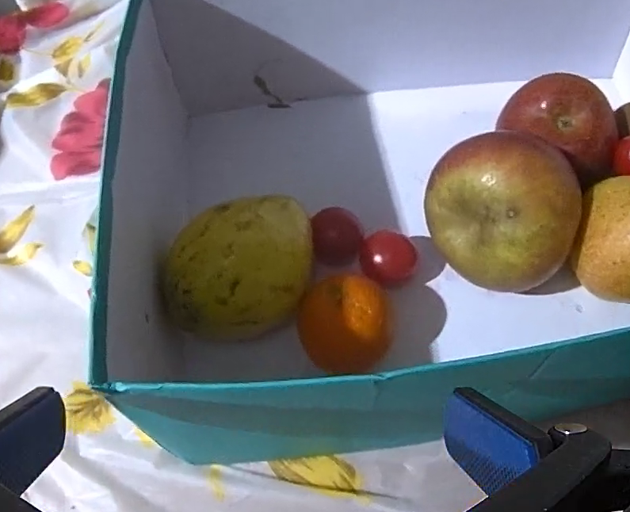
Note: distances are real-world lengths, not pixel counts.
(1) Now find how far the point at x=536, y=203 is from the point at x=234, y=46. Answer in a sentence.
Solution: As the crow flies, the point at x=234, y=46 to the point at x=536, y=203 is 17.8 centimeters.
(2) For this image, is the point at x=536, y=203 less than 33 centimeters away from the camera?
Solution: Yes
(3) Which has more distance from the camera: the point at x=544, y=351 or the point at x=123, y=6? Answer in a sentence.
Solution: Comparing how far the point at x=123, y=6 and the point at x=544, y=351 are from the camera, the farther is the point at x=123, y=6.
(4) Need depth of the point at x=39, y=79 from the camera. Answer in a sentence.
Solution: The camera is separated from the point at x=39, y=79 by 36.6 centimeters.
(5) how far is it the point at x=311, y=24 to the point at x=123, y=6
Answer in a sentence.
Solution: distance from the point at x=311, y=24 to the point at x=123, y=6 is roughly 18.2 centimeters
